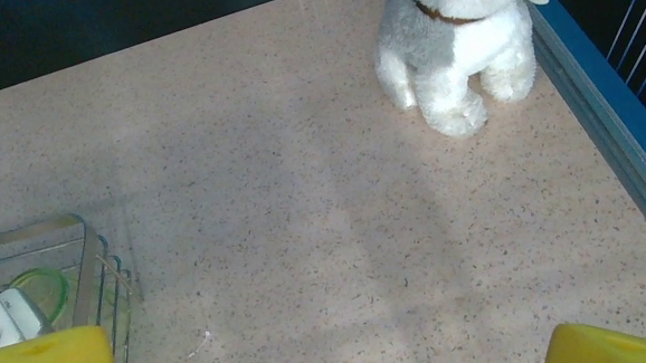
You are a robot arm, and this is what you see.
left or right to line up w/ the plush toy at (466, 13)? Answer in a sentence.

In this image, the plush toy at (466, 13) sits on the gripper's right.

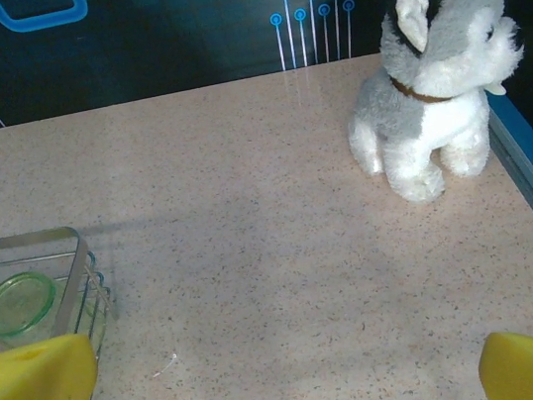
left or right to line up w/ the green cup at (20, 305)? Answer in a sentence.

In this image, the green cup at (20, 305) sits on the gripper's left.

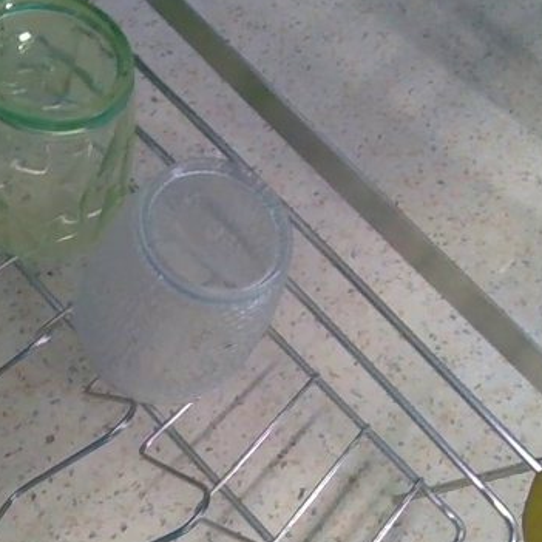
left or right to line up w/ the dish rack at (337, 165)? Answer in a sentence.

In this image, the dish rack at (337, 165) sits on the gripper's right.

